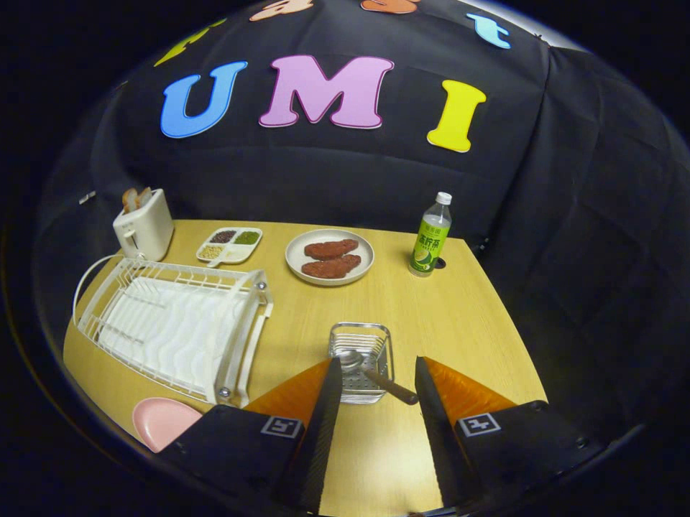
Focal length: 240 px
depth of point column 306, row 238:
577 millimeters.
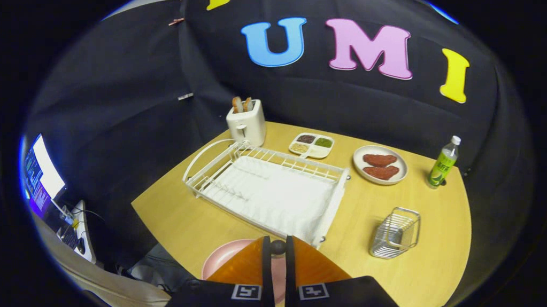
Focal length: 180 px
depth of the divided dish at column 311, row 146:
644 millimeters.
